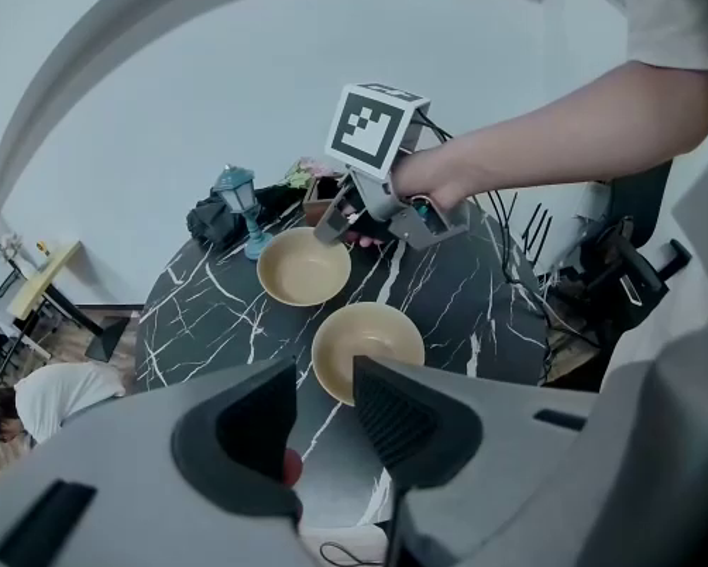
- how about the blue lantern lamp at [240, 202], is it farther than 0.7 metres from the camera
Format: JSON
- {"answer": false}
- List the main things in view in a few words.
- Two bowls, lantern, marbled table, grippers, marker cube, people, chair
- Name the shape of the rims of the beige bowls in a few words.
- Round
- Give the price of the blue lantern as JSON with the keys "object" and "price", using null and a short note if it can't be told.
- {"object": "blue lantern", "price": null, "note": "The price can't be told from the photo."}
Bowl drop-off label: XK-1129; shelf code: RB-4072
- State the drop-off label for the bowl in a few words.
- XK-1129
